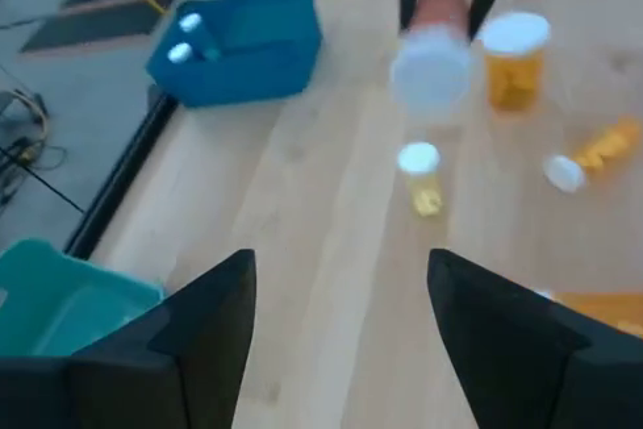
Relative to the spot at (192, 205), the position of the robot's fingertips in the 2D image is lower.
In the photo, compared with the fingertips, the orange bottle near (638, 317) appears lower.
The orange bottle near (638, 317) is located 226 millimeters from the end effector's fingertips.
